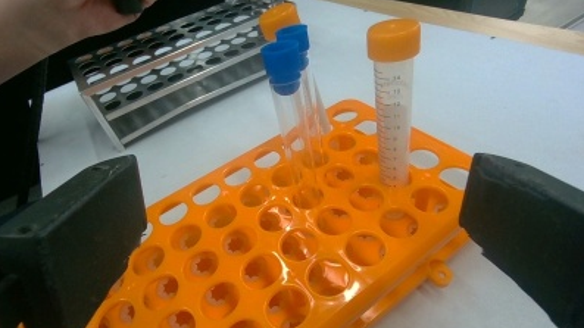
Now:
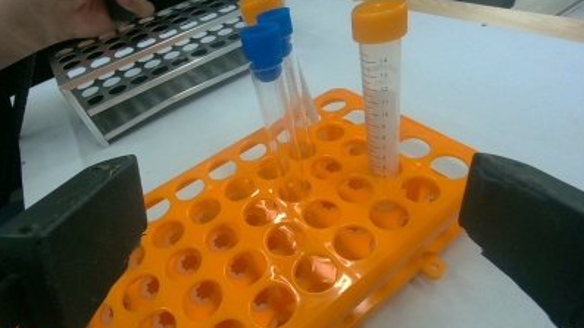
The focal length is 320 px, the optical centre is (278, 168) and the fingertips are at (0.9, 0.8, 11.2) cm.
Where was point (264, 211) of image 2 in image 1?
[277, 217]
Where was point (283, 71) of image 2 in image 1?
[300, 85]
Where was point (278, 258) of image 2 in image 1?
[292, 262]
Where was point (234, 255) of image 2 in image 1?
[249, 258]
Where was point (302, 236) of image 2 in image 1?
[314, 242]
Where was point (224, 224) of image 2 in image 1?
[239, 228]
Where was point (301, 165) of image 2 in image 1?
[314, 174]
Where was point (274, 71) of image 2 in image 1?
[292, 85]
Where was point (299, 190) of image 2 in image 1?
[312, 197]
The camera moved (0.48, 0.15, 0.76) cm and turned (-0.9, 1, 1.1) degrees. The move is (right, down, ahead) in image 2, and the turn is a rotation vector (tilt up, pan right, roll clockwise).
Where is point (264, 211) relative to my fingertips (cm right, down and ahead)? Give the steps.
In image 1: (277, 217)
Lens distortion: small
Without the rotation = (277, 217) rotated by (0.9, -1, -1.1) degrees = (272, 212)
Shift in x = 272 - 264 = 8 px, too small to triangulate
Estimated depth ≈ 16.9 cm
Right of the camera = (x - centre x) × depth / focal length = (264 - 278) × 16.9 / 320 = -0.7 cm
Down from the camera = (y - centre y) × depth / focal length = (211 - 168) × 16.9 / 320 = 2.3 cm
From the fingertips = (right, down, depth) - fingertips = (-0.7, 2.3, 16.9) - (0.9, 0.8, 11.2) = (-1.6, 1.5, 5.7) cm
Between the fingers? no
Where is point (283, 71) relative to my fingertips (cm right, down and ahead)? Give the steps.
In image 1: (300, 85)
Lens distortion: small
Without the rotation = (300, 85) rotated by (0.9, -1, -1.1) degrees = (293, 79)
Shift in x = 293 - 283 = 10 px
Pixels from centre = 293 - 278 = 15 px
Depth = (focal length × move right - pixels from centre × move ahead) / shift = (320 × 0.48 - 15 × 0.76) / 10 = (153.6 - 11.4) / 10 = 142.2 / 10 = 14.2 cm
Right of the camera = (x - centre x) × depth / focal length = (283 - 278) × 14.2 / 320 = 0.2 cm
Down from the camera = (y - centre y) × depth / focal length = (71 - 168) × 14.2 / 320 = -4.3 cm
From the fingertips = (right, down, depth) - fingertips = (0.2, -4.3, 14.2) - (0.9, 0.8, 11.2) = (-0.7, -5.1, 3.0) cm
Between the fingers? no
